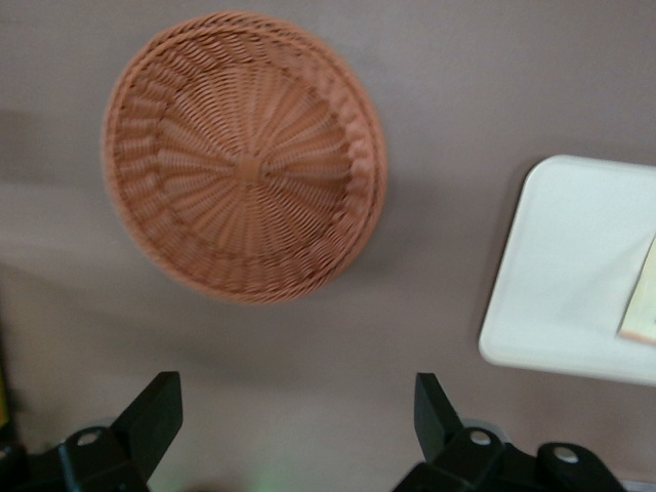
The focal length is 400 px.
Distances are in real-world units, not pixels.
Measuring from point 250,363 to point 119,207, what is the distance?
26.3cm

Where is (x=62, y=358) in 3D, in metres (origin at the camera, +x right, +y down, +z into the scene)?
(-0.383, 0.152, 0.563)

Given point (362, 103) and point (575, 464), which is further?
point (362, 103)

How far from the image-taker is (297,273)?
1.499 feet

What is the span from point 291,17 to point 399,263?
0.965ft

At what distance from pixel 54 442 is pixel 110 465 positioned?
0.69m

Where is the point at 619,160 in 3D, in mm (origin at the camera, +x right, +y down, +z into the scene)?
(316, -100, 433)

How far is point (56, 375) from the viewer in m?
0.57

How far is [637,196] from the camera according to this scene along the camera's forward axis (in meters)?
0.44

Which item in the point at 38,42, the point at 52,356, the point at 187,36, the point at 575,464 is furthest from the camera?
the point at 52,356

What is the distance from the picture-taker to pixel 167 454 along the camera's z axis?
2.012 ft

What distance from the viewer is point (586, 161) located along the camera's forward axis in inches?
17.07

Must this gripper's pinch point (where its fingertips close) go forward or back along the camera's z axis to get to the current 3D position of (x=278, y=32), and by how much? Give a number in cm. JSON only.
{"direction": "forward", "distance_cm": 19.3}

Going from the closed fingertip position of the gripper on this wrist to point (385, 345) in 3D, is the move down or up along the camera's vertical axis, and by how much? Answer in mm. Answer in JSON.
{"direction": "down", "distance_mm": 73}

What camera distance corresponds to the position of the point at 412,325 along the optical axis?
0.51 meters

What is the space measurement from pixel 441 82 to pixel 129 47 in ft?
1.09

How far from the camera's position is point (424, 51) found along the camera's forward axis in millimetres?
408

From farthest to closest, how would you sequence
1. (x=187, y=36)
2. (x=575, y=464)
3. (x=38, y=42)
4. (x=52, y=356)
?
1. (x=52, y=356)
2. (x=38, y=42)
3. (x=187, y=36)
4. (x=575, y=464)

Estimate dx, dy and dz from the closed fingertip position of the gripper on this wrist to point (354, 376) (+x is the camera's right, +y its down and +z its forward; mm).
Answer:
(44, 120, 382)

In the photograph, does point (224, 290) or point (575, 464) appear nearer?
point (575, 464)

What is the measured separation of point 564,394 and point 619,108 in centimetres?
36.6

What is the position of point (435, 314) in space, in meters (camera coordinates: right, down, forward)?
(0.133, 0.080, 0.507)

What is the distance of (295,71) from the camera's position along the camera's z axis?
1.323ft

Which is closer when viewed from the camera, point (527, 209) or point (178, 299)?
point (527, 209)

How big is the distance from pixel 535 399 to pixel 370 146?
0.42 m

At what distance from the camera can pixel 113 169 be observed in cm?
41.1

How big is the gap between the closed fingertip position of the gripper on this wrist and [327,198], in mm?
309
